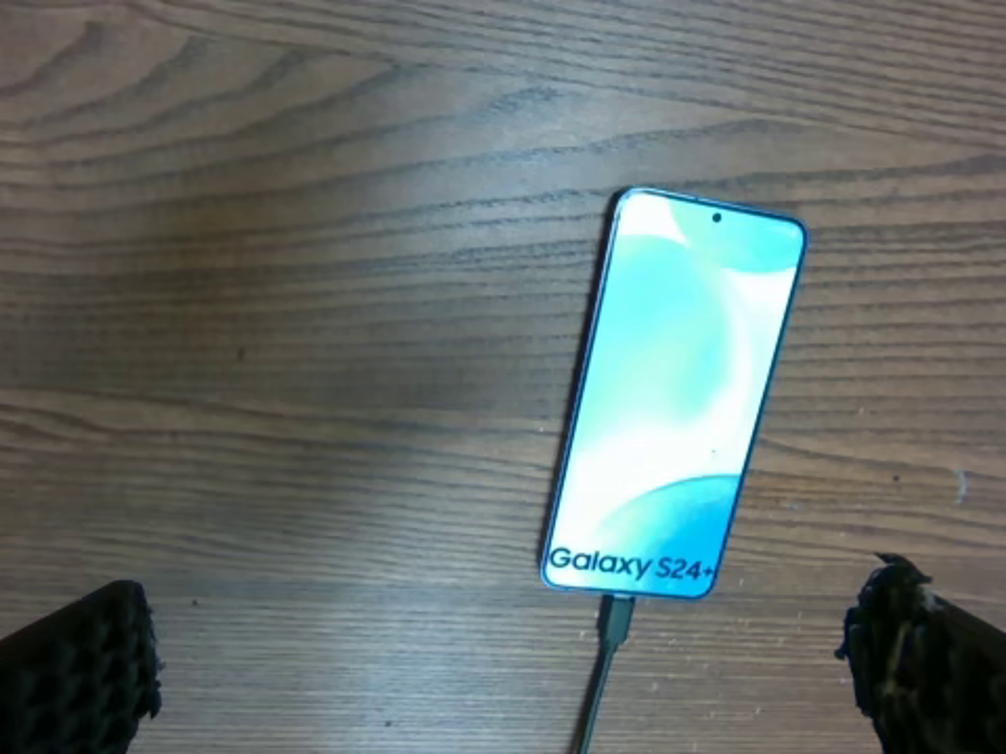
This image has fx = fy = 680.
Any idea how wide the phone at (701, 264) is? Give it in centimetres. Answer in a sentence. It's about 7.4 cm across.
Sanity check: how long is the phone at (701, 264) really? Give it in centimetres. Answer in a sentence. It comes to about 15.6 cm.
